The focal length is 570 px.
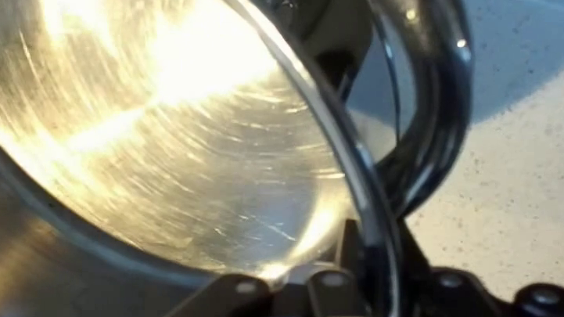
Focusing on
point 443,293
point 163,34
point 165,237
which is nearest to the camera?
point 443,293

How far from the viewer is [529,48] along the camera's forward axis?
293mm

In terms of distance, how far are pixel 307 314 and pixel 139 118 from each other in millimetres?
147

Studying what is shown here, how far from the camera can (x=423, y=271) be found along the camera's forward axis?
0.136 metres

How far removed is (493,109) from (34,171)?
0.777ft

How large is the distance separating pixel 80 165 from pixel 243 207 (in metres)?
0.077

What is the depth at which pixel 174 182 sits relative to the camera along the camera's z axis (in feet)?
0.832

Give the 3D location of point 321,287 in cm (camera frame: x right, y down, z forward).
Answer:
(0.8, 2.8, 12.4)

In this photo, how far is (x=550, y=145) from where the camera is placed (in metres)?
0.322

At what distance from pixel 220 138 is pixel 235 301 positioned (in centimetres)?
12.9

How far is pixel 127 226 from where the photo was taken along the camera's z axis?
267 millimetres

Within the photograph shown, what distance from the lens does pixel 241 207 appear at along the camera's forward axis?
247 millimetres

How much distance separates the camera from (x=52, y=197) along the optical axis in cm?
26.6

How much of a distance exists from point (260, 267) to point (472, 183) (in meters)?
0.161

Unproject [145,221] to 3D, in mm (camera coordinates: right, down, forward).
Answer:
(-64, 30, 264)

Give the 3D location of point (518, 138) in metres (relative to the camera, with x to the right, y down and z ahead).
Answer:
(0.130, -0.011, 0.324)

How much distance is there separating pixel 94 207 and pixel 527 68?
0.226 meters

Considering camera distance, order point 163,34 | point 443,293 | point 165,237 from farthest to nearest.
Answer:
point 165,237
point 163,34
point 443,293

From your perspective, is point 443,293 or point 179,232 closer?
point 443,293

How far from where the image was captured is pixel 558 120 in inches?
12.30

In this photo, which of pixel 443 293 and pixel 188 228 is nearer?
pixel 443 293

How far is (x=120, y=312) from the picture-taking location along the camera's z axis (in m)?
0.258

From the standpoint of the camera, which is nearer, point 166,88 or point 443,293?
point 443,293
